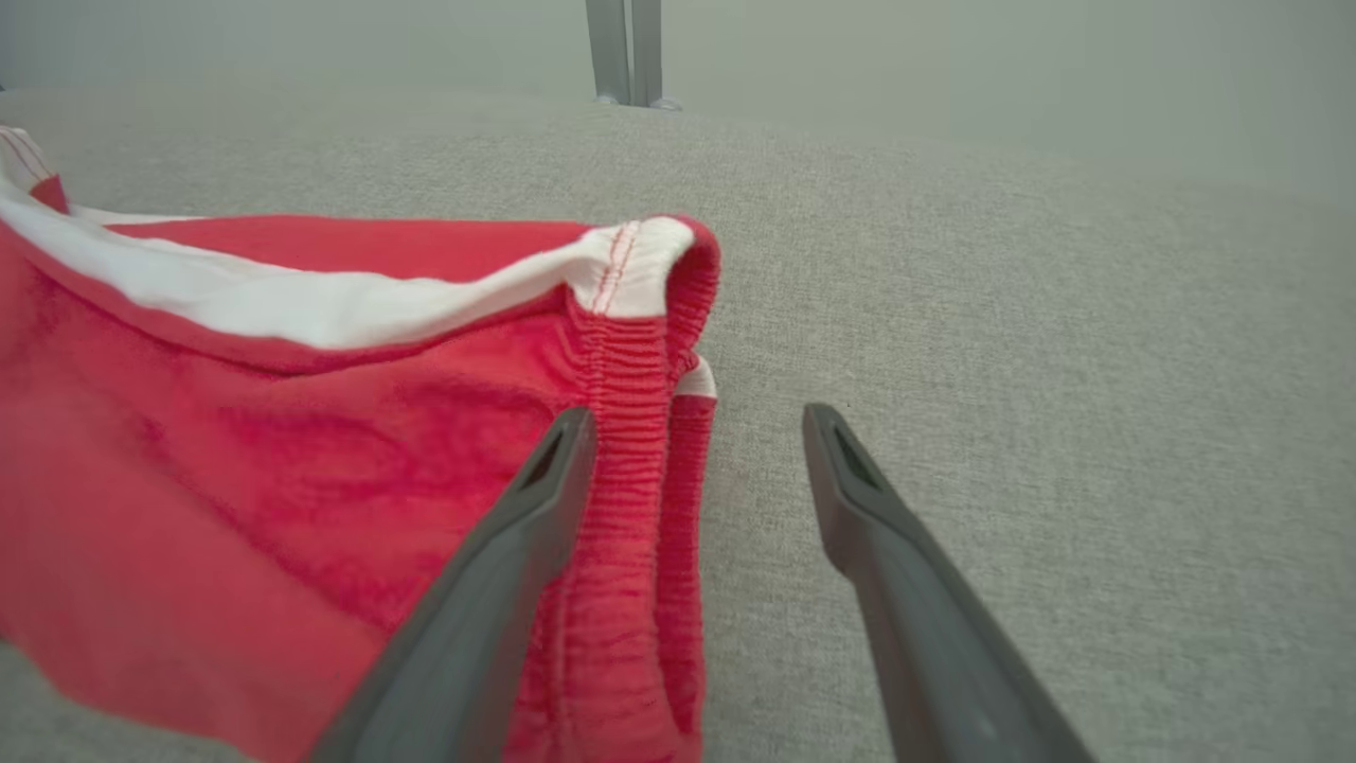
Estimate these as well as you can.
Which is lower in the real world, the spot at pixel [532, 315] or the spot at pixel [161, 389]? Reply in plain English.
Of the spot at pixel [532, 315] and the spot at pixel [161, 389], the spot at pixel [161, 389] is lower.
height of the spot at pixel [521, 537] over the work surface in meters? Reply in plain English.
Measured up from the work surface, the spot at pixel [521, 537] is at 0.057 metres.
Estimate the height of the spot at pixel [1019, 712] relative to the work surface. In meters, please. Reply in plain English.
The spot at pixel [1019, 712] is 0.069 metres above the work surface.
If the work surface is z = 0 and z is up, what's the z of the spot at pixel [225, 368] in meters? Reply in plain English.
Relative to the work surface, the height of the spot at pixel [225, 368] is 0.025 metres.
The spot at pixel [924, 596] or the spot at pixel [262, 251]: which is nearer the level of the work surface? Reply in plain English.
Of the spot at pixel [924, 596] and the spot at pixel [262, 251], the spot at pixel [262, 251] is lower.
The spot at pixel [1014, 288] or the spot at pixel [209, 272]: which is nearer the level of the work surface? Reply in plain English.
The one that's lower is the spot at pixel [1014, 288].
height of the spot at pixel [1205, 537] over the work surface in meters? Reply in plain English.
Measured up from the work surface, the spot at pixel [1205, 537] is at 0.000 metres.
